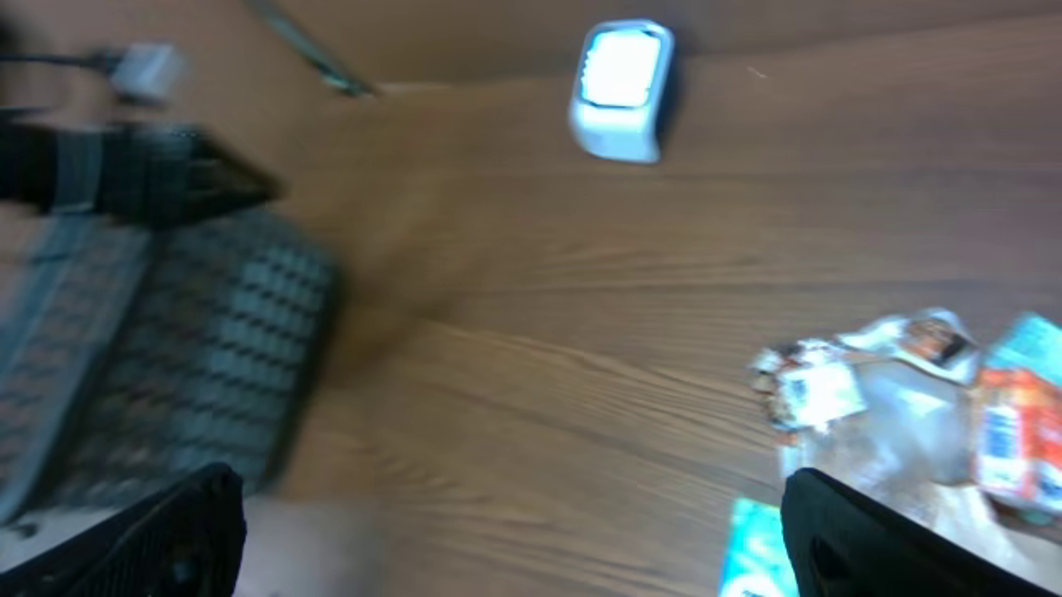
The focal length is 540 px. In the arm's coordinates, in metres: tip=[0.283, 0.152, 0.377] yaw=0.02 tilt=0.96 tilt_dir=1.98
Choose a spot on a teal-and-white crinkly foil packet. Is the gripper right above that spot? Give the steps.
Teal-and-white crinkly foil packet: at (757, 569)
Where the gripper would land: (769, 533)
Gap right in the image ~ -0.009 m
Gap up in the image ~ -0.025 m
Image right, in the arm's axes = (cos(yaw), sin(yaw)) = (cos(0.02), sin(0.02)) = (1.000, 0.020)
Image up, in the arm's axes = (-sin(yaw), cos(yaw)) = (-0.020, 1.000)
Move = gap right * image right + gap up * image up = -0.009 * (1.000, 0.020) + (-0.025) * (-0.020, 1.000) = (-0.008, -0.025) m
Target = tip + move = (0.283, 0.152) + (-0.008, -0.025) = (0.275, 0.127) m
Distance to move = sqrt((-0.008)**2 + (-0.025)**2) = 0.026 m
Lined up (within 0.02 m)? 0.026 >= 0.02, so no
